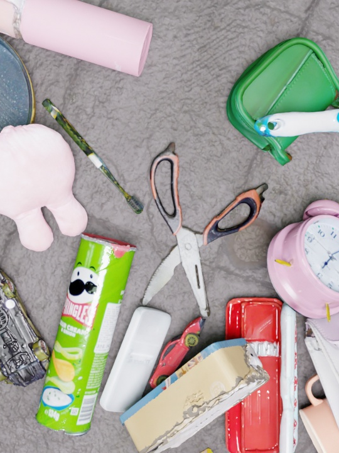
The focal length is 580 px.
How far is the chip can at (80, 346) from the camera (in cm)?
70.5
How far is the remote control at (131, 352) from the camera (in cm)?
72.1
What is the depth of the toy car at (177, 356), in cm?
71.9
